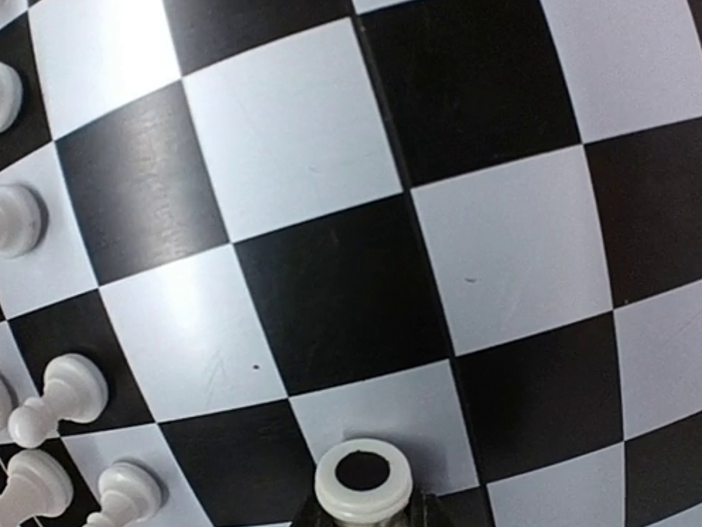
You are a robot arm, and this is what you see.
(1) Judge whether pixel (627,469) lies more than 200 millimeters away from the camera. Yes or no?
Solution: no
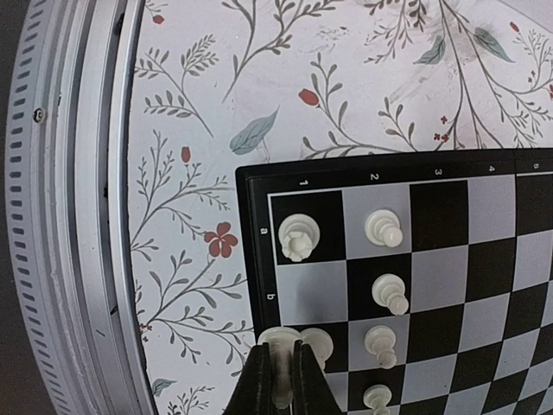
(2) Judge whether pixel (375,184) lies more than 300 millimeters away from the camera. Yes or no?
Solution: no
